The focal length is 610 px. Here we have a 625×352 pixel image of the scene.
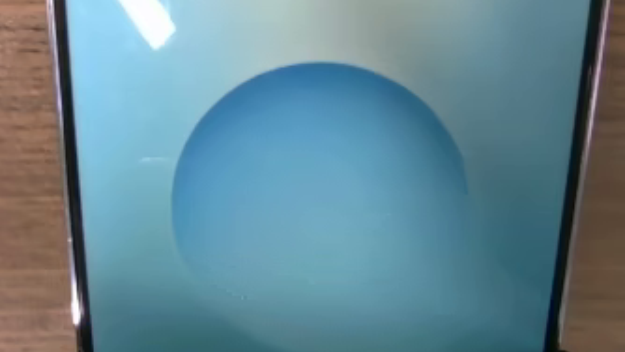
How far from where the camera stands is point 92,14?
0.075m

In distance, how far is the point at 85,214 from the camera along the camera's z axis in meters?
0.081

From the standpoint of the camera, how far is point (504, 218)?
0.083 m

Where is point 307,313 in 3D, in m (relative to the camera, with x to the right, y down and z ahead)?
(-0.001, 0.019, 0.086)

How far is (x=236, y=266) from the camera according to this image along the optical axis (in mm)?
84

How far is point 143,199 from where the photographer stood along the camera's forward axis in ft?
0.265

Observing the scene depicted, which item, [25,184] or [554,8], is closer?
[554,8]

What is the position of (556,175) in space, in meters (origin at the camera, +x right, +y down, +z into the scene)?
(0.033, 0.000, 0.081)

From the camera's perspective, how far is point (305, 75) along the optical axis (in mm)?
78

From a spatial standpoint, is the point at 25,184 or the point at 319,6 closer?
the point at 319,6

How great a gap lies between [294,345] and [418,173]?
0.099ft

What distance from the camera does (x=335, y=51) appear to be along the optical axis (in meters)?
0.077

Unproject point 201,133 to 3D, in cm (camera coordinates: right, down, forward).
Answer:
(-1.5, -0.5, 7.9)

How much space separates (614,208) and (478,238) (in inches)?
2.48

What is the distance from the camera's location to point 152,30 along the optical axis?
0.075m

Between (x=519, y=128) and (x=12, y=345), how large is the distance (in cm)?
11.1

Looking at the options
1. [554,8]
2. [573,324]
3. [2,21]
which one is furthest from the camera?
[573,324]

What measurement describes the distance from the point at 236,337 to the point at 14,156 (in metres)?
0.062

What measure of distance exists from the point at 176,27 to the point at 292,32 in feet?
0.047

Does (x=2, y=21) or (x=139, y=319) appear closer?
(x=139, y=319)

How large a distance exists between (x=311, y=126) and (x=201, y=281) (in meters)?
0.026

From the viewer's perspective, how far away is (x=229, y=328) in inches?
3.38

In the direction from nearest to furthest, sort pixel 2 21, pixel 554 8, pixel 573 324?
pixel 554 8
pixel 2 21
pixel 573 324
